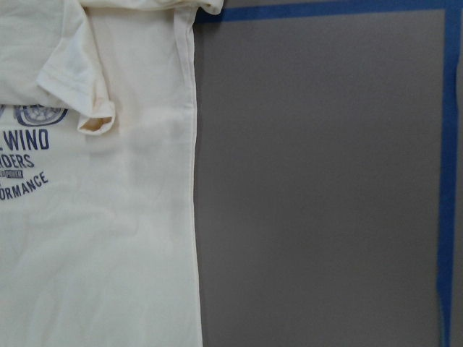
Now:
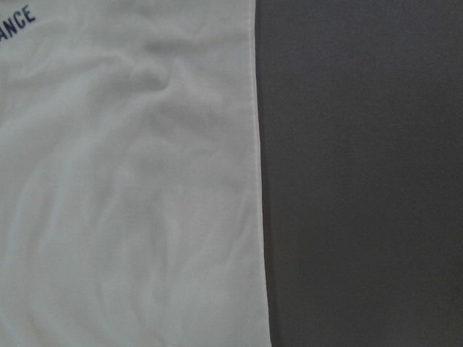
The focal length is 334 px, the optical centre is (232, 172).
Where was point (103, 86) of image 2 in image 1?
[94, 231]
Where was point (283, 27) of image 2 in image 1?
[214, 199]
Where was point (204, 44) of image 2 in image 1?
[161, 207]
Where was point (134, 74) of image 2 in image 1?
[114, 224]
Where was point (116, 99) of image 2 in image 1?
[102, 240]
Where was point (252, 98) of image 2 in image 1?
[193, 246]
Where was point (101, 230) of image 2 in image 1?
[92, 331]
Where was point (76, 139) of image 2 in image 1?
[75, 266]
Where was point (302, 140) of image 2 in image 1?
[228, 276]
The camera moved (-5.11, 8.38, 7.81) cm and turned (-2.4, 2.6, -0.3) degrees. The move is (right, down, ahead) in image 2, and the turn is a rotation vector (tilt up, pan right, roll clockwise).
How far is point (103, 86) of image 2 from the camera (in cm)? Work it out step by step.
Same point in image 1: (94, 231)
Lens distortion: small
Corrected for the turn = (94, 231) rotated by (2.4, -2.6, 0.3) degrees = (77, 217)
Disparity in y = 217 - 86 = 131 px
Pixels from centre = 217 - 172 = 45 px
Depth = (focal length * move down - pixels from centre * move ahead) / disparity = (334 * 8.38 - 45 * 7.81) / 131 = (2798.92 - 351.45) / 131 = 2447.47 / 131 = 18.7 cm
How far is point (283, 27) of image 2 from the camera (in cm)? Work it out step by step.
Same point in image 1: (214, 199)
Lens distortion: small
Corrected for the turn = (214, 199) rotated by (2.4, -2.6, 0.3) degrees = (199, 185)
Disparity in y = 185 - 27 = 158 px
Pixels from centre = 185 - 172 = 13 px
Depth = (focal length * move down - pixels from centre * move ahead) / disparity = (334 * 8.38 - 13 * 7.81) / 158 = (2798.92 - 101.53) / 158 = 2697.39 / 158 = 17.1 cm
